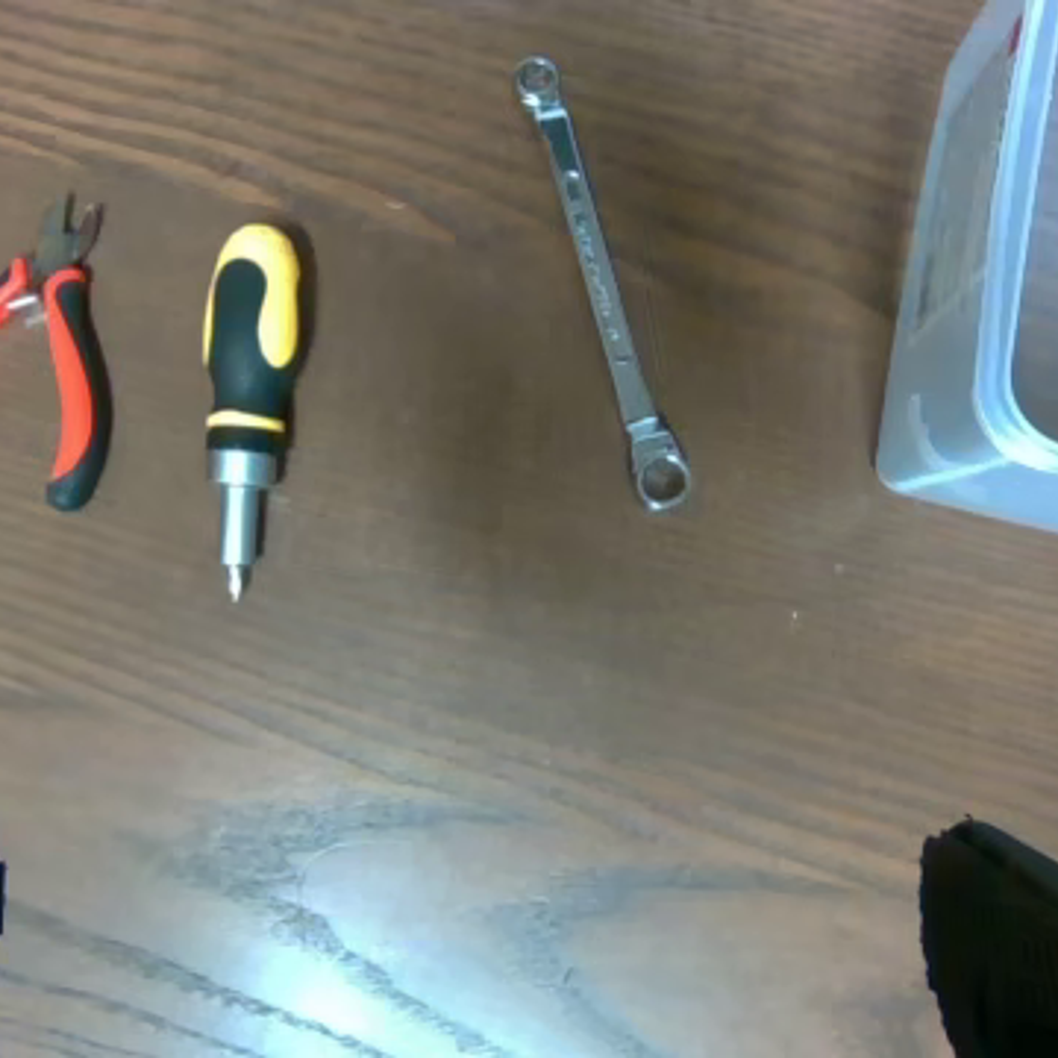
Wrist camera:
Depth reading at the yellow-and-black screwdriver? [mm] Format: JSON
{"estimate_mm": 300}
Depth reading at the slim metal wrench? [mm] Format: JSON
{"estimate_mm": 316}
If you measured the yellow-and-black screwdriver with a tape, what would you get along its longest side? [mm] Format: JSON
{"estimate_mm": 109}
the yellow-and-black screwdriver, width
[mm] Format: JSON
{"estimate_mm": 24}
